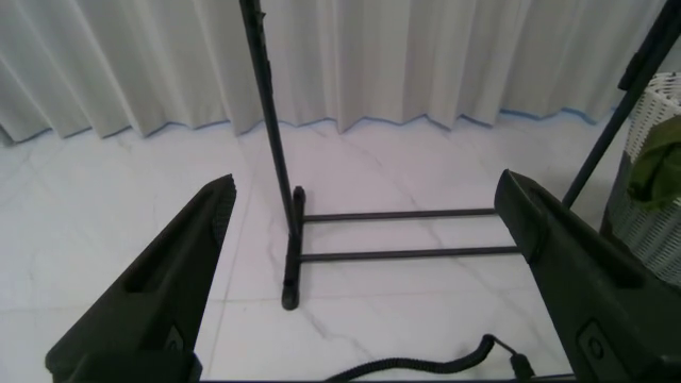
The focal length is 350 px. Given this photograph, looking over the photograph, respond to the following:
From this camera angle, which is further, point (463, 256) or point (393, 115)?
point (393, 115)

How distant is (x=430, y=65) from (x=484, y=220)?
24.23 inches

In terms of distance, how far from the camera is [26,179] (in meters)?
1.201

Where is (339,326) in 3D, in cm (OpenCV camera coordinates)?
(1.2, 30.7, 79.4)

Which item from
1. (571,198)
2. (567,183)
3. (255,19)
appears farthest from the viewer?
(567,183)

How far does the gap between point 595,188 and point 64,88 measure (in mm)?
1856

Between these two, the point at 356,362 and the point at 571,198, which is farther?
the point at 571,198

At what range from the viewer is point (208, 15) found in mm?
1093

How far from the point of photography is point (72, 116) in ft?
4.357

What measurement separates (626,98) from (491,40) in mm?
601

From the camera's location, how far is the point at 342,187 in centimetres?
113.2

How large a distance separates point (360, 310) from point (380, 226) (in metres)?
0.269

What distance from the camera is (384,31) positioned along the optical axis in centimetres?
118.5

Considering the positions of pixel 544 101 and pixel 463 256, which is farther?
pixel 544 101

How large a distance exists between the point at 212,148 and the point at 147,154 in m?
0.238

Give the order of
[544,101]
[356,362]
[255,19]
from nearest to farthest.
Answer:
[255,19], [356,362], [544,101]

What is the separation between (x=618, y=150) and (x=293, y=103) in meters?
1.194

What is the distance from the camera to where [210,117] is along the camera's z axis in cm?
139.2

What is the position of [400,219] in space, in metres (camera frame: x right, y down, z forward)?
(0.194, 0.080, 1.024)

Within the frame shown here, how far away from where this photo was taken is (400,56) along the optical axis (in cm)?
121.1

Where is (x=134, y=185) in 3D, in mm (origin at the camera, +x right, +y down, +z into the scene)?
(-676, -24, 1167)

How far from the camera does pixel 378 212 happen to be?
1.052 meters

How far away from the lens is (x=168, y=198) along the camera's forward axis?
112.0cm
